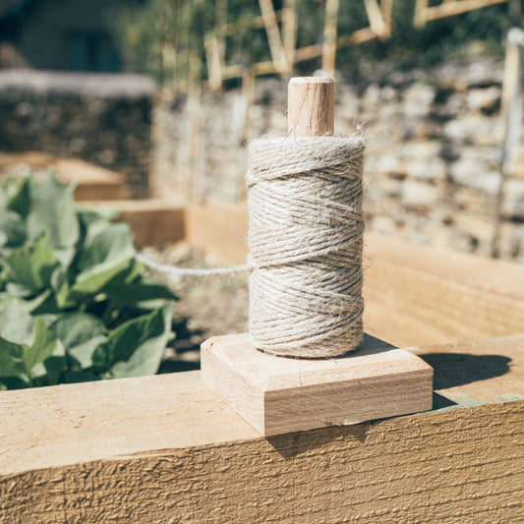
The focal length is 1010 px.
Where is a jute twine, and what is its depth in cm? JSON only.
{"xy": [306, 245], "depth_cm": 53.2}
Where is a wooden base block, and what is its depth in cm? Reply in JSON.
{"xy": [316, 385], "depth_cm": 50.6}
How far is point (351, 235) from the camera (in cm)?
54.4
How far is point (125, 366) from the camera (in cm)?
66.3
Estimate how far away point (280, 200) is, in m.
0.535
